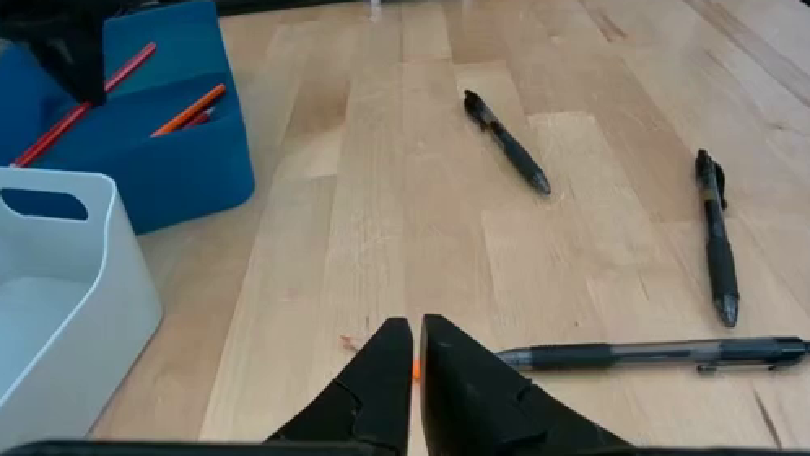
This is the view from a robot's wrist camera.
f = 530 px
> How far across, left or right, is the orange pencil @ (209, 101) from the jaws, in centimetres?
Left 15.0cm.
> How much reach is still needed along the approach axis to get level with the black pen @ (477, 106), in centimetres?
31.5cm.
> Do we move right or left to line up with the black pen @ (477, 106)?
Right.
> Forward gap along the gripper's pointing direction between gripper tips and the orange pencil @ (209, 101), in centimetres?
37.8cm.
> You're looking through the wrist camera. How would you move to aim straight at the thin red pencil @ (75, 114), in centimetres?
Left 21.9cm and up 1.7cm.
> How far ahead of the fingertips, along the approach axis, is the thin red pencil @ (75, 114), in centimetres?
28.6cm.
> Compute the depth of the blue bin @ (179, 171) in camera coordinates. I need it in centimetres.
32.7cm.
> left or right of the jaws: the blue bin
Left.
